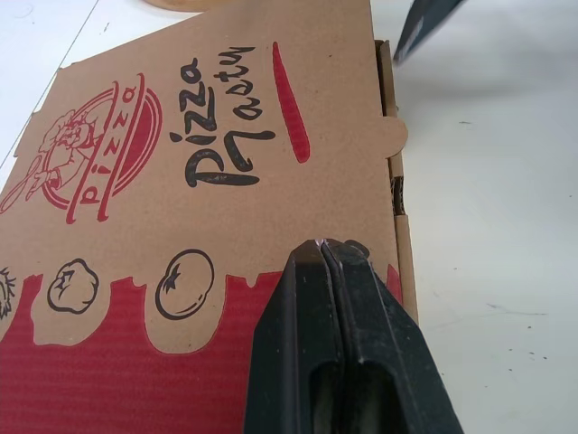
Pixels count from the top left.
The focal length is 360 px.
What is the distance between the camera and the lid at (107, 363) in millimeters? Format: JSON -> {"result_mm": 114}
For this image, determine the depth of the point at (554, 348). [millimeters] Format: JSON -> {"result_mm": 126}
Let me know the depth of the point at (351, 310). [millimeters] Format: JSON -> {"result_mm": 64}
